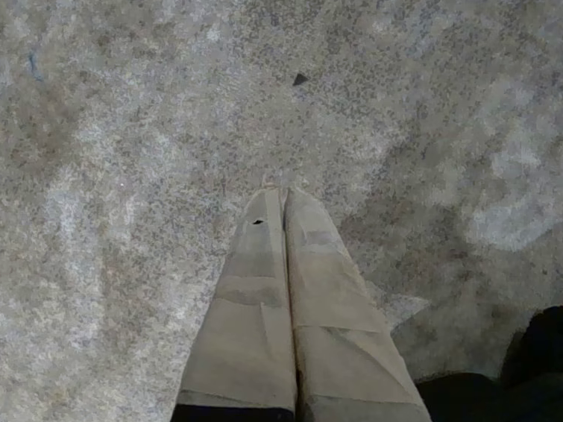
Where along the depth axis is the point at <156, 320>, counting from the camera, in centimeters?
Approximately 50.5 centimeters
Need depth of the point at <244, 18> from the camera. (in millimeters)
Approximately 443 millimeters
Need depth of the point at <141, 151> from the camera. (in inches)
Approximately 18.3 inches
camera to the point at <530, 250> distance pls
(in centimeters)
Approximately 51.6 centimeters
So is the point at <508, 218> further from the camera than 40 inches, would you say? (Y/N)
N
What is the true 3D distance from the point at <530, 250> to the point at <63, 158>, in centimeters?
Approximately 47.8 centimeters
